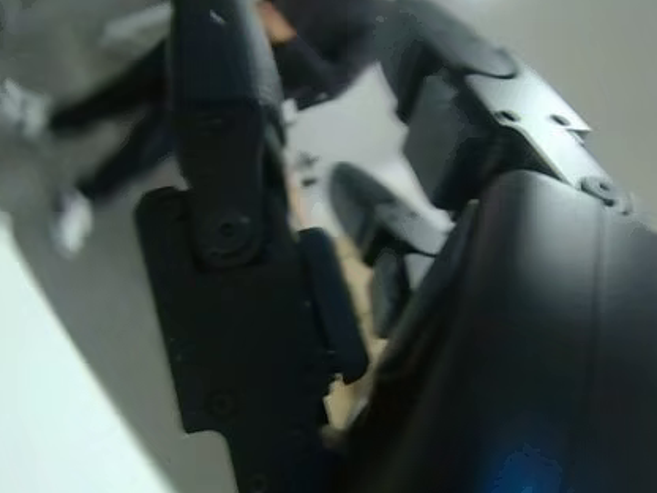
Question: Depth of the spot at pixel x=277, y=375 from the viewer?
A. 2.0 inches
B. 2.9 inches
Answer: B

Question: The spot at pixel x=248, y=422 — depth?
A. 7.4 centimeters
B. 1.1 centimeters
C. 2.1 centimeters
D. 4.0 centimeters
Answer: A

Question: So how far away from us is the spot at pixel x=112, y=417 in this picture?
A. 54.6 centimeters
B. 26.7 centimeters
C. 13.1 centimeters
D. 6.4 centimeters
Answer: A

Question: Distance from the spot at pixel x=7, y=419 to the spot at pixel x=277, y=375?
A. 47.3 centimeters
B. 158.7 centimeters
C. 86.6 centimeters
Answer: A

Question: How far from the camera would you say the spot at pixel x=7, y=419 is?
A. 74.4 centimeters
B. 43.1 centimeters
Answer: B

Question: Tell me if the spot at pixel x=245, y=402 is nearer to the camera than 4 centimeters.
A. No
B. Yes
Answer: A

